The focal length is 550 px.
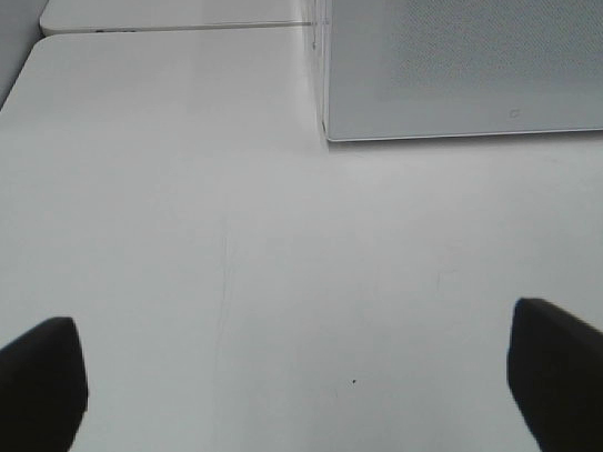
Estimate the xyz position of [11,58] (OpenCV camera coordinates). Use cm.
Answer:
(-34.0, -19.7, 64.3)

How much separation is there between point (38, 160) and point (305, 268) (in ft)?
0.986

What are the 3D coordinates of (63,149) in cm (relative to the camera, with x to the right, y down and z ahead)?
(-24.2, -7.8, 56.0)

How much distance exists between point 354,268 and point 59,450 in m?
0.355

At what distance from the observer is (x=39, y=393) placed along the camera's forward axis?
4.02 inches

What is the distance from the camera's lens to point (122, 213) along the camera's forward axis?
49.9cm

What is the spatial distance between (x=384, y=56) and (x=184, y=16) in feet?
1.256

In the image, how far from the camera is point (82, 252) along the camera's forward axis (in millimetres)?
472

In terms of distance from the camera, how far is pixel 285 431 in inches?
14.49

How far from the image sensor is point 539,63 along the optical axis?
1.546 ft

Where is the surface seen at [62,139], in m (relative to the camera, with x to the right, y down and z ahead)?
(-0.248, -0.090, 0.571)

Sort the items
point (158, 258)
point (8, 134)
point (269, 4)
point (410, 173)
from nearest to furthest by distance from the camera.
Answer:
point (158, 258) < point (410, 173) < point (8, 134) < point (269, 4)

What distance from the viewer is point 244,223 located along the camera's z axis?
48.8 centimetres

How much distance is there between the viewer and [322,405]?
37.9cm

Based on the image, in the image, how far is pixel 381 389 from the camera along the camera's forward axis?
0.385 m

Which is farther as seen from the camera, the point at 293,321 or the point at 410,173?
the point at 410,173

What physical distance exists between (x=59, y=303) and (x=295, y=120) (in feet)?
0.957

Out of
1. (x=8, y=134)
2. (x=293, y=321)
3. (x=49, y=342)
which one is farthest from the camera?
(x=8, y=134)

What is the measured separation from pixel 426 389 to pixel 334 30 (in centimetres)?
28.1

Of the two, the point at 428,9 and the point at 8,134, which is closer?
the point at 428,9

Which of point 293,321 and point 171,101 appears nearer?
point 293,321

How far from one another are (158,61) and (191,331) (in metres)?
0.380

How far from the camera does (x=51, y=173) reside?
21.14 inches
